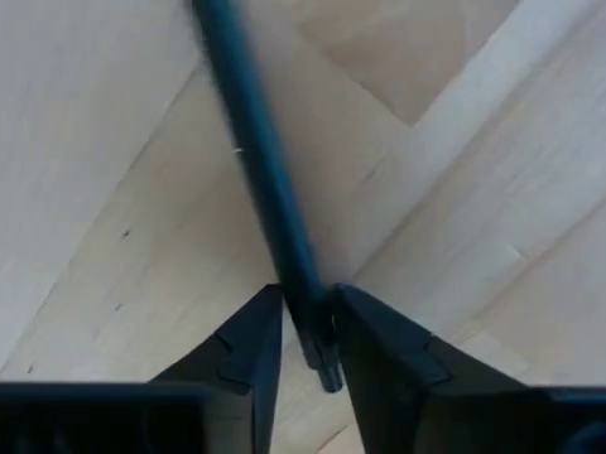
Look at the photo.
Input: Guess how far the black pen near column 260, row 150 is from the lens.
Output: 3.4 inches.
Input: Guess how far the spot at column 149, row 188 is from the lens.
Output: 3.6 inches.
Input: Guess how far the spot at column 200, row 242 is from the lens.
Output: 3.8 inches.
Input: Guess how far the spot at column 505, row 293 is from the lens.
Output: 3.8 inches.
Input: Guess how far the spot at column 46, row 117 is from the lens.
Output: 3.4 inches.
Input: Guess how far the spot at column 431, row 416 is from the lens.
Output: 2.1 inches.
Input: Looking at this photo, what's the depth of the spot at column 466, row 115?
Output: 3.3 inches.
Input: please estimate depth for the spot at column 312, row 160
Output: 3.5 inches.
